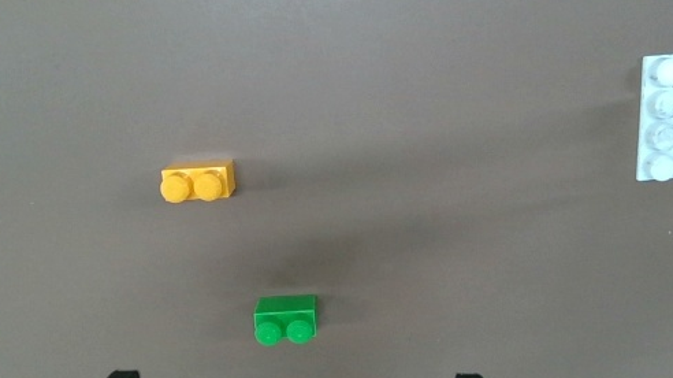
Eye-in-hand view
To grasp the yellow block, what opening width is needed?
Around 0.035 meters across.
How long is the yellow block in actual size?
Best guess, 0.068 meters.
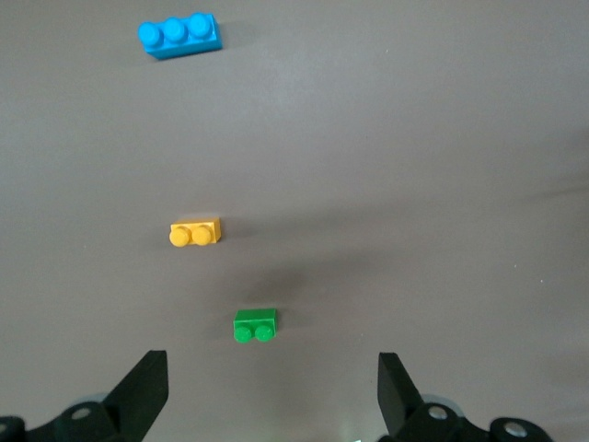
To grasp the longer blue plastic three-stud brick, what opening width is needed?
Around 0.047 meters across.
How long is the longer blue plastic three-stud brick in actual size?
Best guess, 0.096 meters.
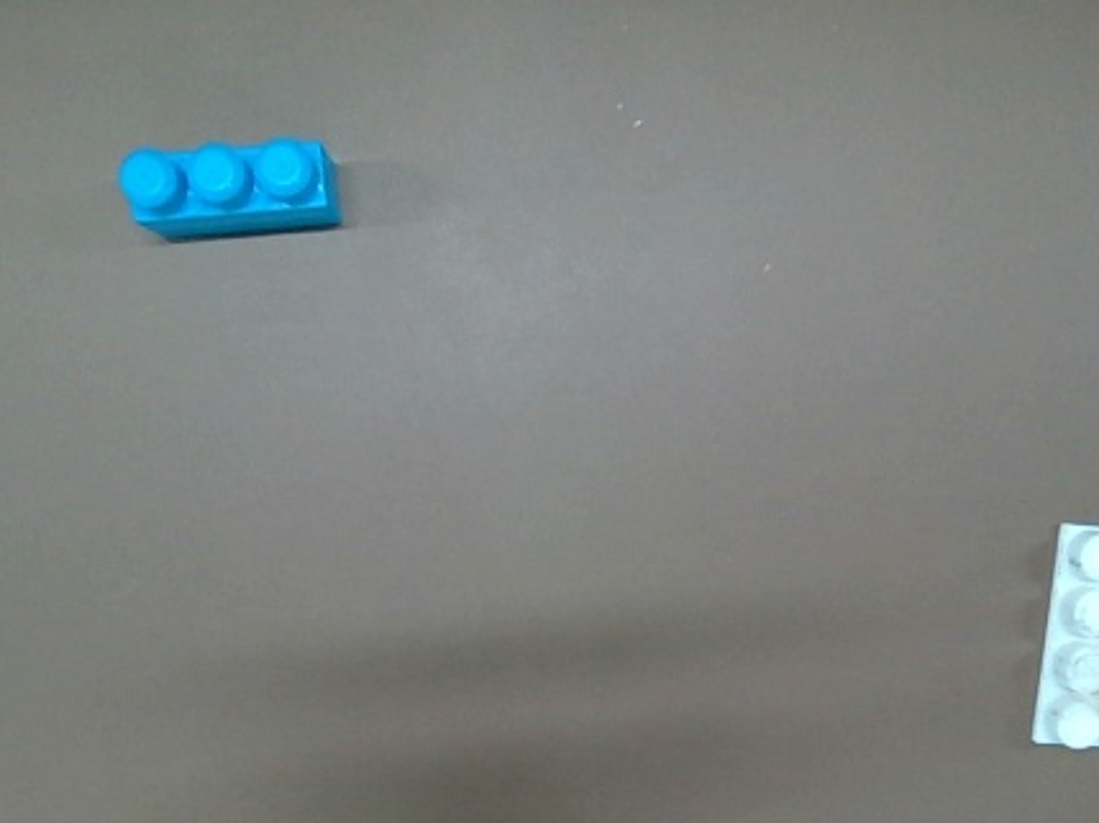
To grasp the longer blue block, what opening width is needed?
Around 0.042 meters across.
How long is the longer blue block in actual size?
Best guess, 0.097 meters.
